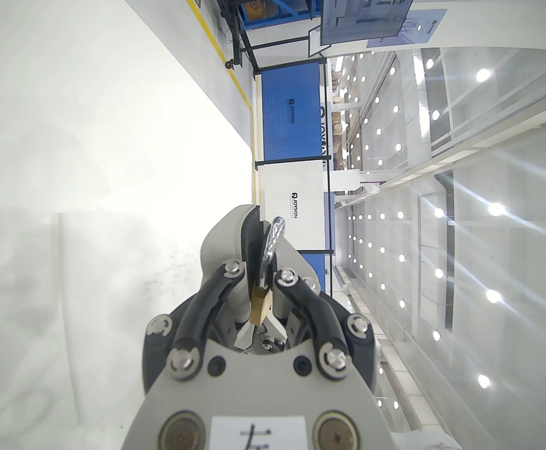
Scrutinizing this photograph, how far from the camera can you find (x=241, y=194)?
1.967ft

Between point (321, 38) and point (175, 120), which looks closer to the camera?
point (175, 120)

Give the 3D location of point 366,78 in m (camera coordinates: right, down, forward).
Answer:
(2.786, -4.046, 5.426)

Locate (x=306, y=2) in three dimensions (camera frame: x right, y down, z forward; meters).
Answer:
(0.413, -2.249, 1.897)

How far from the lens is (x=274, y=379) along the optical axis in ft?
0.186

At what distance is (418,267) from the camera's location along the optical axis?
15.424 feet

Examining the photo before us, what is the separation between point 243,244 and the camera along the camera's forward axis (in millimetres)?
104

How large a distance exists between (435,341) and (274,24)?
631.1 centimetres

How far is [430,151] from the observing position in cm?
411.3

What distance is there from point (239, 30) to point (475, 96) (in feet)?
12.991

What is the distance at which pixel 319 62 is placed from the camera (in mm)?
2702

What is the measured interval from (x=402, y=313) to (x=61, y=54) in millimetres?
6738

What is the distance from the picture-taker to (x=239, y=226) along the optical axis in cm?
10.7

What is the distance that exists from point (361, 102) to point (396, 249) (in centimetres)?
432.6

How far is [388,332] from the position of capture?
211.34 inches

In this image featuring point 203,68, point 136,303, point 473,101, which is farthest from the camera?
point 473,101

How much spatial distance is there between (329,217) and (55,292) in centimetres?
290.3

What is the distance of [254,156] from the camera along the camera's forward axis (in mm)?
3043

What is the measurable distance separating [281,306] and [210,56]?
2.312 meters

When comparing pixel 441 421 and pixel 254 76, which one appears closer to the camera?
pixel 254 76

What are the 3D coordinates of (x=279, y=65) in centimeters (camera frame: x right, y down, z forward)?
(19.2, -224.5, 278.8)

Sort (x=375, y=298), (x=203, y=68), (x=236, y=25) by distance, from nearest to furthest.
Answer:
1. (x=203, y=68)
2. (x=236, y=25)
3. (x=375, y=298)

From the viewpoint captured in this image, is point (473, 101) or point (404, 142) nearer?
point (473, 101)
